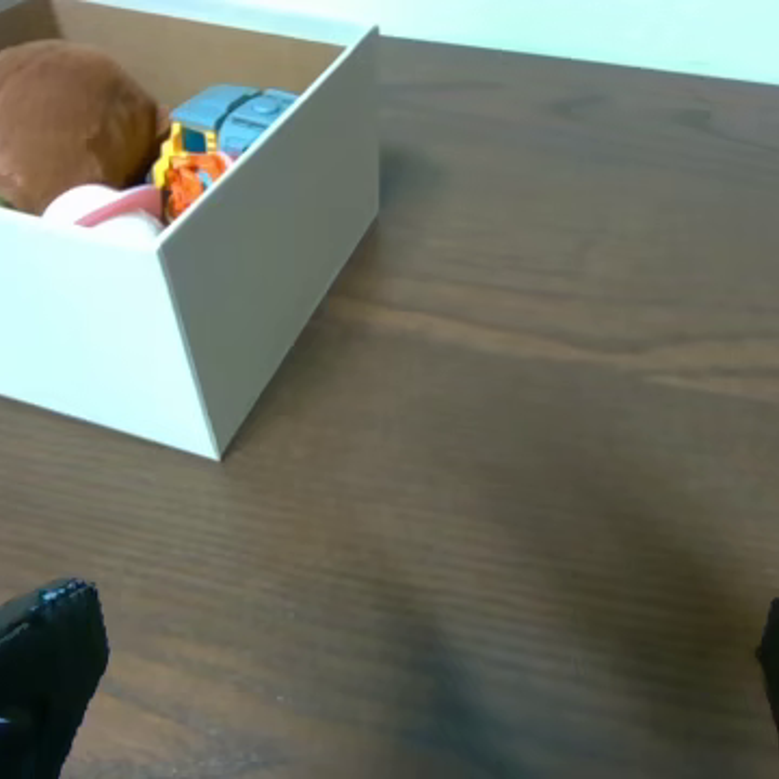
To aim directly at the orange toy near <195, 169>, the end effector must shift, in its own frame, up.
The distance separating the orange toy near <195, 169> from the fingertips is 0.275 m.
